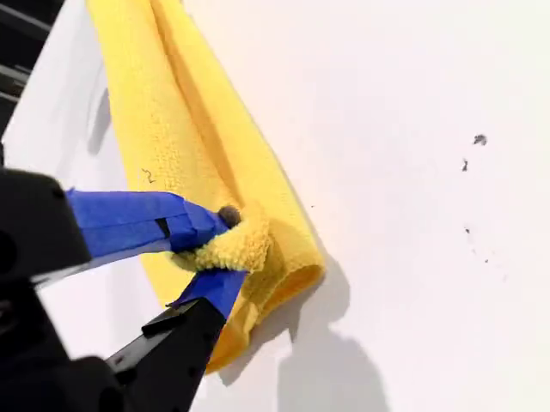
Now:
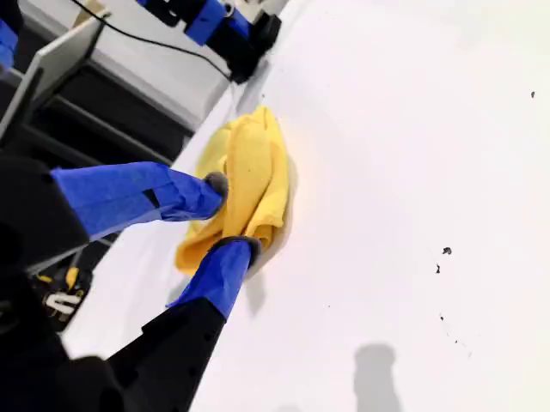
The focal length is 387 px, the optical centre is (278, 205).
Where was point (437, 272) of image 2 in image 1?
[465, 169]
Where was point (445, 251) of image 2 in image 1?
[477, 141]
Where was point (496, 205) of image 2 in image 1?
out of view
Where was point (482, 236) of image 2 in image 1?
[531, 123]
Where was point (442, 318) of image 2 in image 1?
[467, 231]
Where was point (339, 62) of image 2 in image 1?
out of view
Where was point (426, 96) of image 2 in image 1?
out of view
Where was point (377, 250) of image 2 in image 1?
[380, 135]
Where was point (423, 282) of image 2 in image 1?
[443, 181]
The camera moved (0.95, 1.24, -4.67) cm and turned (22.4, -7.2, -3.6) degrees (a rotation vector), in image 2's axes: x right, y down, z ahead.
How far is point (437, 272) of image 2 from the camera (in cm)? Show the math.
Match in image 1: (465, 169)
Lens distortion: small
Corrected for the turn = (465, 169) rotated by (-22.4, 7.2, 3.6) degrees = (538, 343)
Shift in x = 538 - 437 = 101 px
Pixels from centre = 538 - 278 = 260 px
Depth = (focal length * move right - pixels from centre * move ahead) / shift = (387 * 0.95 - 260 * (-4.67)) / 101 = (367.65 - (-1214.2)) / 101 = 1581.85 / 101 = 15.7 cm
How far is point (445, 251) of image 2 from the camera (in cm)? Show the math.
Match in image 1: (477, 141)
Lens distortion: small
Corrected for the turn = (477, 141) rotated by (-22.4, 7.2, 3.6) degrees = (547, 311)
Shift in x = 547 - 445 = 102 px
Pixels from centre = 547 - 278 = 269 px
Depth = (focal length * move right - pixels from centre * move ahead) / shift = (387 * 0.95 - 269 * (-4.67)) / 102 = (367.65 - (-1256.23)) / 102 = 1623.88 / 102 = 15.9 cm
